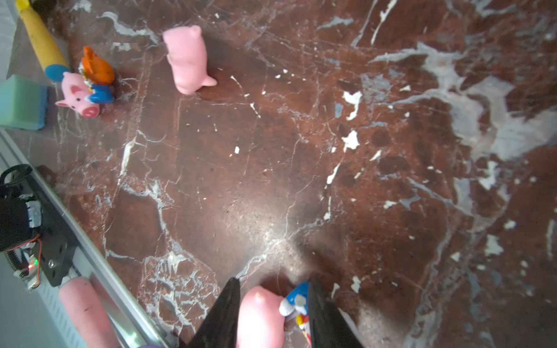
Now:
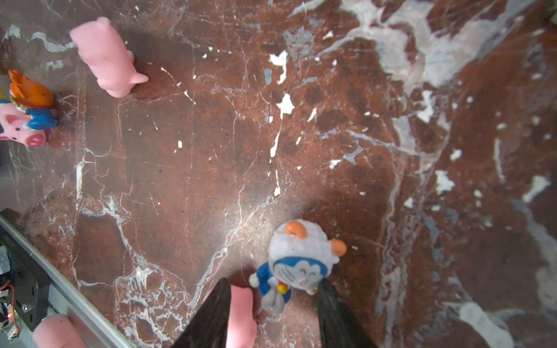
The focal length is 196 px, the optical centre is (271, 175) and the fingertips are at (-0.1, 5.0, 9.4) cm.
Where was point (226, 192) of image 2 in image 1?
[276, 204]
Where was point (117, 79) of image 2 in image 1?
[193, 80]
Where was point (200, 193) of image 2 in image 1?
[249, 199]
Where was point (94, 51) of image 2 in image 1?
[182, 54]
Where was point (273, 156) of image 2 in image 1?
[329, 184]
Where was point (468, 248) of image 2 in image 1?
[506, 310]
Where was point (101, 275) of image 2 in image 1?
[131, 250]
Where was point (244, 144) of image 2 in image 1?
[302, 165]
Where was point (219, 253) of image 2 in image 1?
[257, 257]
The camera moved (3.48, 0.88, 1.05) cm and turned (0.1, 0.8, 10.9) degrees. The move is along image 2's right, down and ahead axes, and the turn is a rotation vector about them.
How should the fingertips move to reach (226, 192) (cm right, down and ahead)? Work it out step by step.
Same point in image 1: (276, 204)
Lens distortion: small
With the camera's turn undone = (276, 204) rotated by (-0.1, -0.8, -10.9) degrees = (279, 203)
Shift in x = 279 − 226 = 53 px
Pixels from centre = 279 − 271 = 8 px
Depth = (focal length × move right − pixels from centre × move ahead) / shift = (196 × 3.48 − 8 × 1.05) / 53 = (682.08 − 8.4) / 53 = 673.68 / 53 = 12.7 cm
Right of the camera = (x − centre x) × depth / focal length = (226 − 271) × 12.7 / 196 = -2.9 cm
Down from the camera = (y − centre y) × depth / focal length = (192 − 175) × 12.7 / 196 = 1.1 cm
Offset = (right, down, depth) − fingertips = (-2.9, 1.1, 12.7) − (-0.1, 5.0, 9.4) = (-2.8, -3.9, 3.3) cm
Between the fingers? no
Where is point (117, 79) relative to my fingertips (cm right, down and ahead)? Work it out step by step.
Same point in image 1: (193, 80)
Lens distortion: small
With the camera's turn undone = (193, 80) rotated by (-0.1, -0.8, -10.9) degrees = (173, 97)
Shift in x = 173 − 117 = 56 px
Pixels from centre = 173 − 271 = -98 px
Depth = (focal length × move right − pixels from centre × move ahead) / shift = (196 × 3.48 − (-98) × 1.05) / 56 = (682.08 − (-102.9)) / 56 = 784.98 / 56 = 14.0 cm
Right of the camera ≈ -11.0 cm
Down from the camera ≈ -6.4 cm
Offset = (right, down, depth) − fingertips = (-11.0, -6.4, 14.0) − (-0.1, 5.0, 9.4) = (-10.9, -11.4, 4.6) cm
Between the fingers? no
